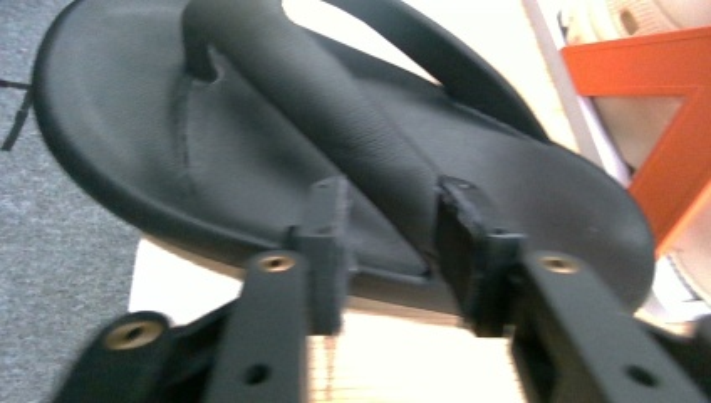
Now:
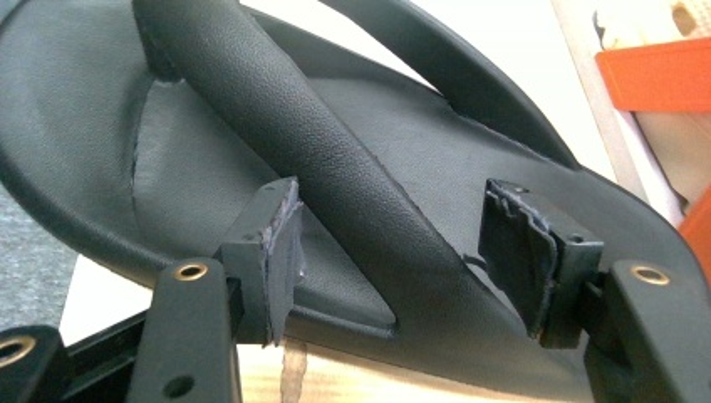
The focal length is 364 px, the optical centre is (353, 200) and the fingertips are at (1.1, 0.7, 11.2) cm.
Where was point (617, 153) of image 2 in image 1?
[580, 130]
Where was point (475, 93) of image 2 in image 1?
[469, 84]
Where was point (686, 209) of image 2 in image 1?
[633, 175]
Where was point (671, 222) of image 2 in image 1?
[622, 186]
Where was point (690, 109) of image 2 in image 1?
[635, 94]
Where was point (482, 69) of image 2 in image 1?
[475, 64]
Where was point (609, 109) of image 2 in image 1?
[572, 94]
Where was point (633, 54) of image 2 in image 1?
[590, 49]
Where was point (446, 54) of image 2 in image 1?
[447, 52]
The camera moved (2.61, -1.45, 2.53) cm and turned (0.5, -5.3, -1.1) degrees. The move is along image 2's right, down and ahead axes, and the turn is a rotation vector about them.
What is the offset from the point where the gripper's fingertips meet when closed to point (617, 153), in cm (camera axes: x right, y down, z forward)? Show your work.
Same point in image 1: (580, 130)
Lens distortion: small
With the camera's turn undone = (580, 130) rotated by (-0.5, 5.3, 1.1) degrees = (631, 134)
Disparity in y = 134 - 153 = -19 px
Pixels from centre = 134 - 200 = -66 px
Depth = (focal length × move down - pixels from centre × move ahead) / disparity = (364 × (-1.45) - (-66) × 2.53) / (-19) = (-527.8 - (-166.98)) / (-19) = -360.82 / (-19) = 19.0 cm
Right of the camera = (x - centre x) × depth / focal length = (617 - 353) × 19.0 / 364 = 13.8 cm
Down from the camera = (y - centre y) × depth / focal length = (153 - 200) × 19.0 / 364 = -2.5 cm
From the fingertips = (right, down, depth) - fingertips = (13.8, -2.5, 19.0) - (1.1, 0.7, 11.2) = (12.7, -3.2, 7.8) cm
Is that point where the fingertips would close? no
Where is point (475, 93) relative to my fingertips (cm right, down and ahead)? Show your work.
Same point in image 1: (469, 84)
Lens distortion: small
With the camera's turn undone = (469, 84) rotated by (-0.5, 5.3, 1.1) degrees = (509, 86)
Disparity in x = 509 - 475 = 34 px
Pixels from centre = 509 - 353 = 156 px
Depth = (focal length × move right - pixels from centre × move ahead) / disparity = (364 × 2.61 - 156 × 2.53) / 34 = (950.04 - 394.68) / 34 = 555.36 / 34 = 16.3 cm
Right of the camera = (x - centre x) × depth / focal length = (475 - 353) × 16.3 / 364 = 5.5 cm
Down from the camera = (y - centre y) × depth / focal length = (93 - 200) × 16.3 / 364 = -4.8 cm
From the fingertips = (right, down, depth) - fingertips = (5.5, -4.8, 16.3) - (1.1, 0.7, 11.2) = (4.4, -5.5, 5.1) cm
Is that point where the fingertips would close? no
